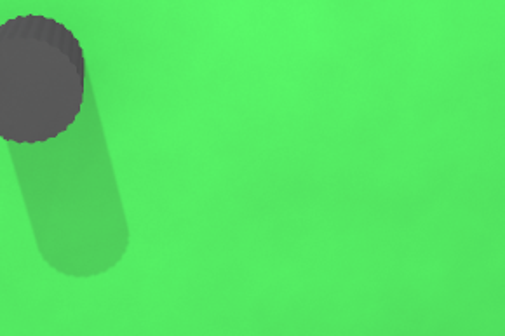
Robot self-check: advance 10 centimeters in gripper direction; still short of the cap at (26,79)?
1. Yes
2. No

2

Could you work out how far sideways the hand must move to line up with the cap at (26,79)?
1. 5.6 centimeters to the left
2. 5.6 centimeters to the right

1

